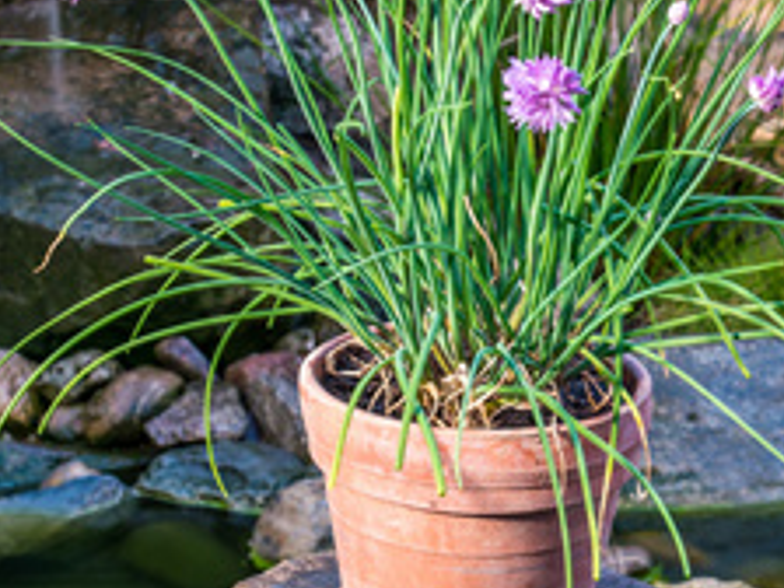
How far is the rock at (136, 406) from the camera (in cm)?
310.2
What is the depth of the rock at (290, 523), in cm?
271.5
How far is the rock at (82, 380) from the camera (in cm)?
315.6
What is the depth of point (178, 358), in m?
3.219
